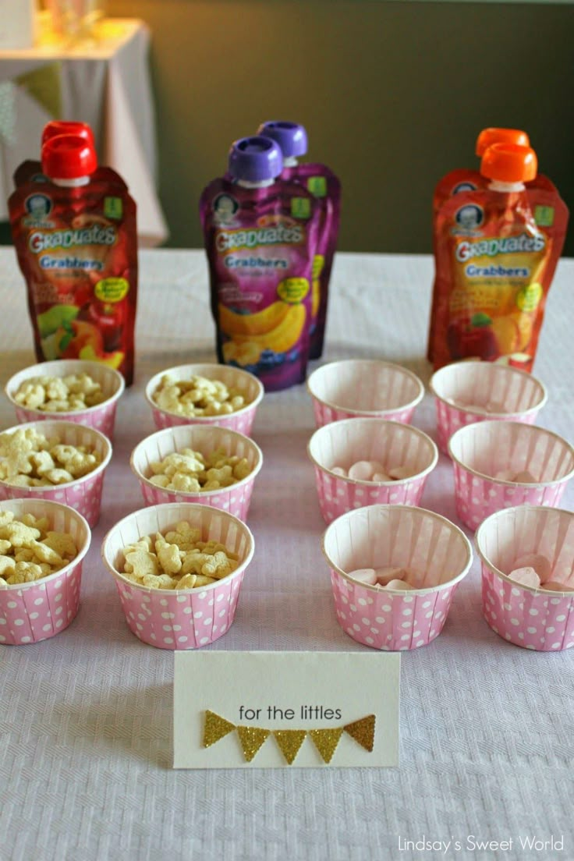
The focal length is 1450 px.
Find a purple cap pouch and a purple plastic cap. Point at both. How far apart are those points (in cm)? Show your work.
Purple cap pouch: pixel (260, 264), depth ≈ 87.0 cm
Purple plastic cap: pixel (255, 159), depth ≈ 83.0 cm
Offset in the image plane ≈ 5.6 cm
Depth offset = 87.0 - 83.0 = 4.0 cm
Straight-line distance = √(offset in the image plane² + depth offset²) = √(5.6² + 4.0²) = 6.9 cm
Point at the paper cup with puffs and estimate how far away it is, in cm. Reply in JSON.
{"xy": [179, 604], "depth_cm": 67.6}
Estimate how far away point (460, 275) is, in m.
0.880
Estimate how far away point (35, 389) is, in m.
0.831
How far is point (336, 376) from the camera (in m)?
0.869
